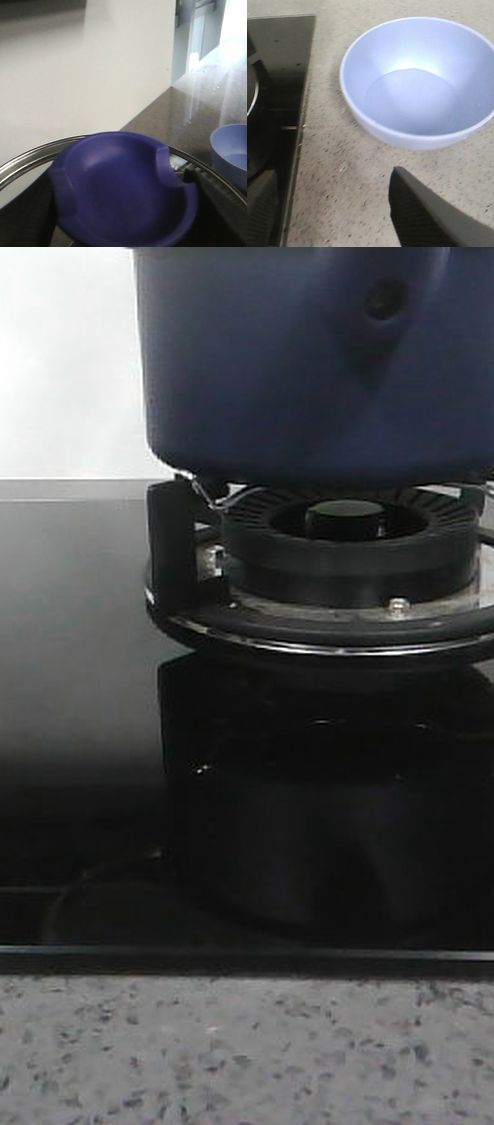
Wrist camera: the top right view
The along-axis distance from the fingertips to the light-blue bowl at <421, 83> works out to 0.199 metres.
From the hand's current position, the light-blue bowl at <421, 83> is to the right.
